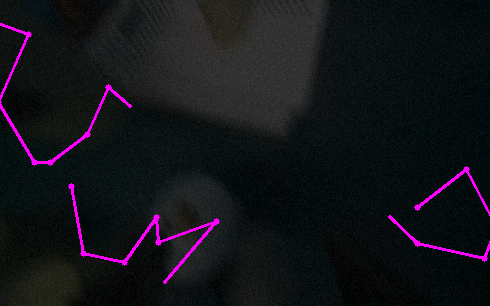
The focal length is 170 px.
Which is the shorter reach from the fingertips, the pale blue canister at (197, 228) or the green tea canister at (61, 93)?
pale blue canister
